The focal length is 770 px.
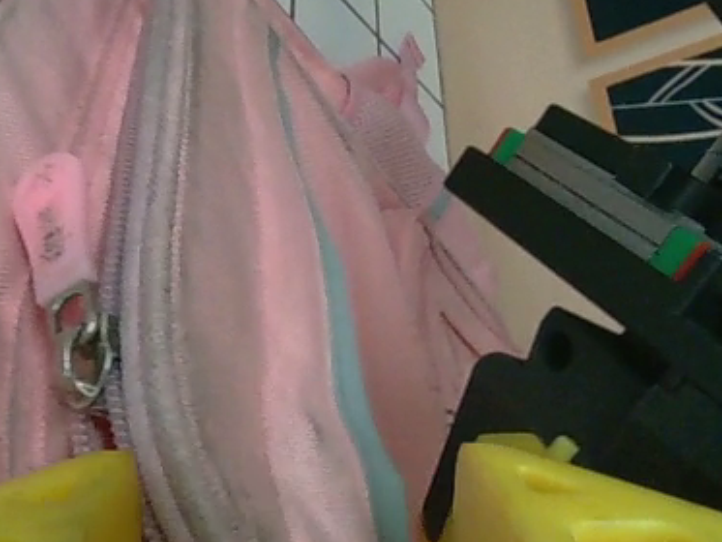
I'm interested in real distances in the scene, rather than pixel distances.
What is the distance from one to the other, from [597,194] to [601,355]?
0.023m

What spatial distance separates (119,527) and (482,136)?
0.562m

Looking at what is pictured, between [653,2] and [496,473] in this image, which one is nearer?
[496,473]

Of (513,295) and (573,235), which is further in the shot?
(513,295)

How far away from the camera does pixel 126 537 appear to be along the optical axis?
0.086m

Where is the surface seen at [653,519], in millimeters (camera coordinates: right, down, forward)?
(26, 23, 75)

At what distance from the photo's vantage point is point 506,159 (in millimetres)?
128

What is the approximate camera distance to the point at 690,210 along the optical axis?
110 millimetres

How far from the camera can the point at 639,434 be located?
100 millimetres

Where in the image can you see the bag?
(240, 177)

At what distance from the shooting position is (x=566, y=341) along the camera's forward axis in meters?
0.117

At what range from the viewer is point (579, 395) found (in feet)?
0.365

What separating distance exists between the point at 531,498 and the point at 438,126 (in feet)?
1.723

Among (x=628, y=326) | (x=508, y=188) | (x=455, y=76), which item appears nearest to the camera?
(x=628, y=326)

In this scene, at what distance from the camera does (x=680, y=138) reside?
1.761 ft

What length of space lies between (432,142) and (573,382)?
465 millimetres

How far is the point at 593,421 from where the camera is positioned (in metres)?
0.109

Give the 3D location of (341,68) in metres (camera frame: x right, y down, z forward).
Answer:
(-0.012, -0.123, 0.458)
